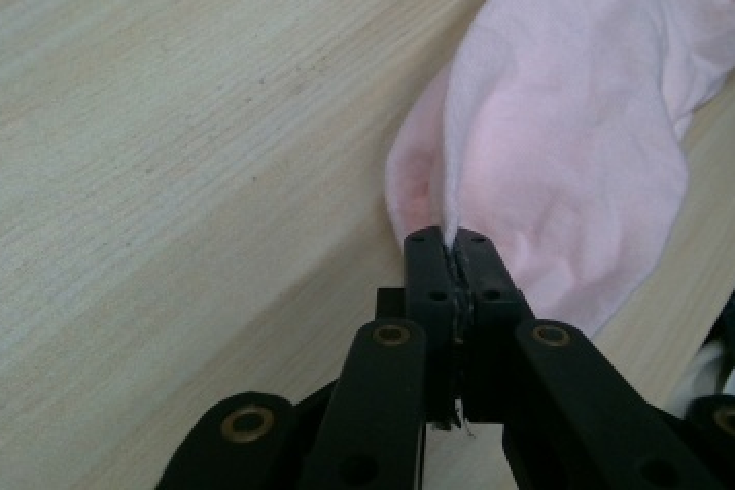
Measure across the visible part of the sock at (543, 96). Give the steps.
Physical span ≈ 6.8 cm
Opposite edges: (457, 51), (686, 173)
Span in the image = √((686 − 457)² + (173 − 51)²) = 259 px
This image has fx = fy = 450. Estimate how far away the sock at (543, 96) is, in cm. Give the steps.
Depth = focal length × physical span ÷ span in the image = 450 × 6.8 ÷ 259 = 11.8 cm
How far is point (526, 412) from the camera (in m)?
0.070
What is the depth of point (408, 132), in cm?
12.0
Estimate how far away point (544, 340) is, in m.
0.071
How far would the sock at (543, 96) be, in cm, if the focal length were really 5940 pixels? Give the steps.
Depth = focal length × physical span ÷ span in the image = 5940 × 6.8 ÷ 259 = 156.0 cm
